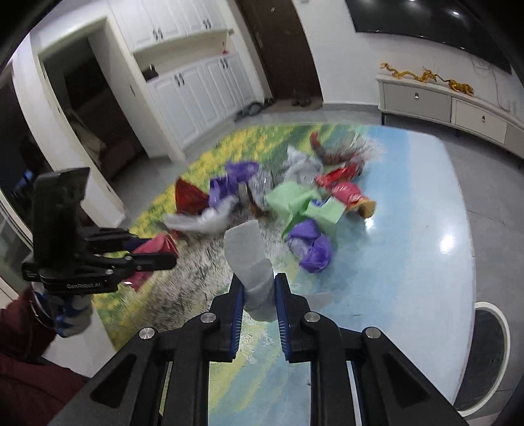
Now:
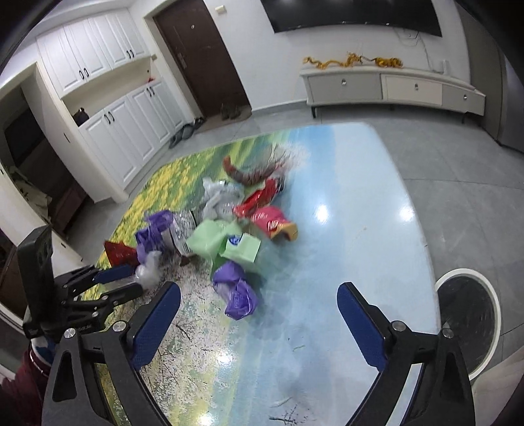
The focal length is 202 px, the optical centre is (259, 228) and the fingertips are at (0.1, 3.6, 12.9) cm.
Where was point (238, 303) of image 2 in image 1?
[315, 257]
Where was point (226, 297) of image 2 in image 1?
[301, 251]
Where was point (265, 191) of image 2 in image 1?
[347, 170]
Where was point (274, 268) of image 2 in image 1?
[345, 239]
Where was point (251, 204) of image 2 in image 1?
[334, 177]
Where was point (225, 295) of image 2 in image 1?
[300, 249]
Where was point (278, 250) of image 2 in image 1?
[351, 225]
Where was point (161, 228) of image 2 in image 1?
[240, 178]
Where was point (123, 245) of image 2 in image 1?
[195, 188]
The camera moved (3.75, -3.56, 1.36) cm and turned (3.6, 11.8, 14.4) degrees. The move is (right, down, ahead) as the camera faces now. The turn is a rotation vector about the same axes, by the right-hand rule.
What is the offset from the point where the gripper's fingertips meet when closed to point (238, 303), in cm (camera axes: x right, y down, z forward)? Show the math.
Same point in image 1: (315, 257)
Lens distortion: small
Corrected for the turn = (315, 257) rotated by (-3.6, -11.8, -14.4) degrees = (280, 259)
Shift in y = 259 − 303 = -44 px
Pixels from centre = 259 − 228 = 31 px
Depth = (focal length × move down − pixels from centre × move ahead) ÷ shift = (202 × (-3.56) − 31 × 1.36) ÷ (-44) = (-719.12 − 42.16) ÷ (-44) = -761.28 ÷ (-44) = 17.3 cm
Right of the camera ≈ -1.8 cm
Down from the camera ≈ 6.7 cm
Offset = (right, down, depth) − fingertips = (-1.8, 6.7, 17.3) − (0.1, 3.6, 12.9) = (-1.9, 3.1, 4.4) cm
Would the fingertips close on that exact spot? no
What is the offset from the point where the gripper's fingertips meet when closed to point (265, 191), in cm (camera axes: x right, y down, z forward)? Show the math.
Same point in image 1: (347, 170)
Lens distortion: too large to triangulate
Depth by eye ≈ 24.7 cm
Right of the camera = (x − centre x) × depth ÷ focal length = (265 − 259) × 24.7 ÷ 202 = 0.7 cm
Down from the camera = (y − centre y) × depth ÷ focal length = (191 − 228) × 24.7 ÷ 202 = -4.5 cm
Offset = (right, down, depth) − fingertips = (0.7, -4.5, 24.7) − (0.1, 3.6, 12.9) = (0.6, -8.1, 11.8) cm
Would the fingertips close on that exact spot? no
